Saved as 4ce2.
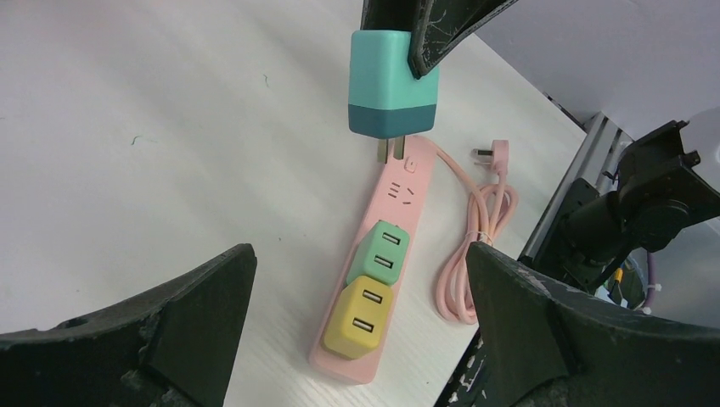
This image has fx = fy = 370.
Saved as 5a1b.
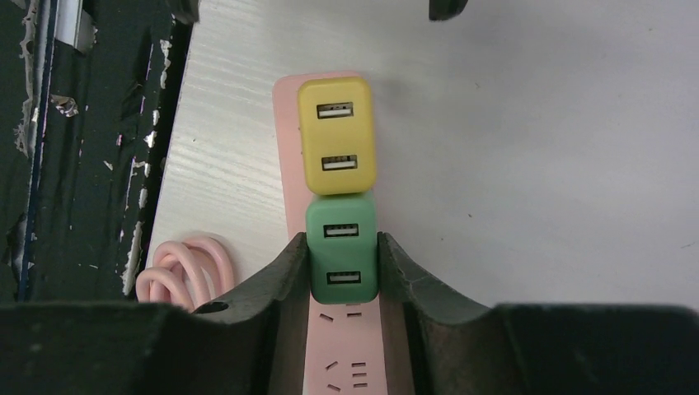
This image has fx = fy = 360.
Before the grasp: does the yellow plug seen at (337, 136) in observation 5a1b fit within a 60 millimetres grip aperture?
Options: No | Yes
Yes
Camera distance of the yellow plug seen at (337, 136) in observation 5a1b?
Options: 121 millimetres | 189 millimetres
121 millimetres
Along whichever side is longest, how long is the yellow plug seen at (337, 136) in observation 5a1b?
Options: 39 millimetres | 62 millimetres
39 millimetres
